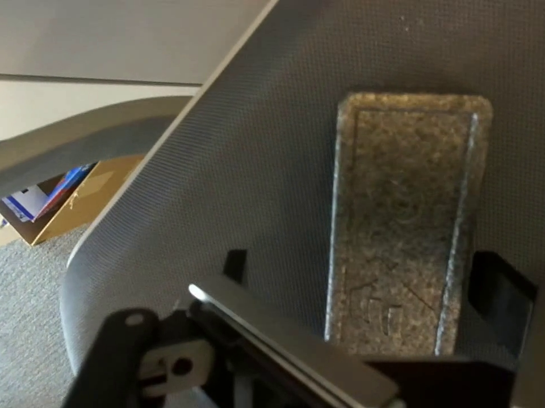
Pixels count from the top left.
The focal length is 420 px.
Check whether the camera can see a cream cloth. no
What is the distance between the camera and the point at column 402, row 301? Measure in mm. about 162 millimetres
Find the dark chair seat and give the pixel. It may not be in the frame, in which case answer 'not visible'. column 235, row 187
At what distance from the camera does the cardboard box appear? Measure in mm. It may not be in the frame, in which case answer 'not visible'. about 861 millimetres
